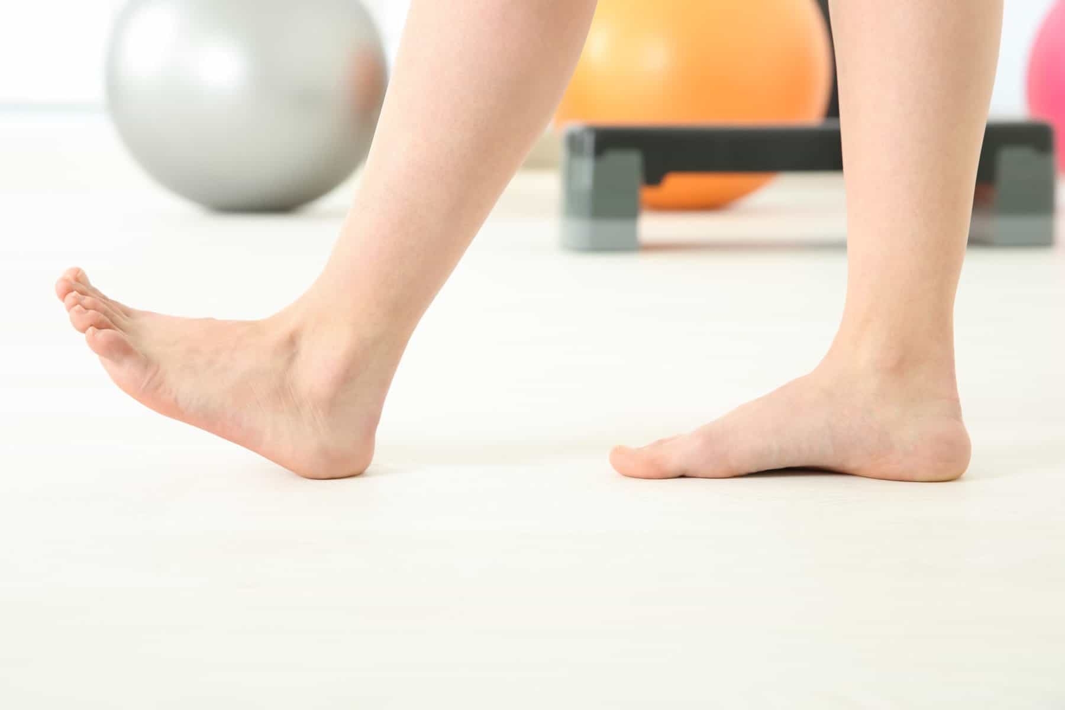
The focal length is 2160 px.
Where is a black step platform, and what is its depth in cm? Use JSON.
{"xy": [784, 150], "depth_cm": 294.5}
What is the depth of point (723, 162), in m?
2.987
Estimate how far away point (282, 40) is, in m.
3.185
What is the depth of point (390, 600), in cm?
126.6
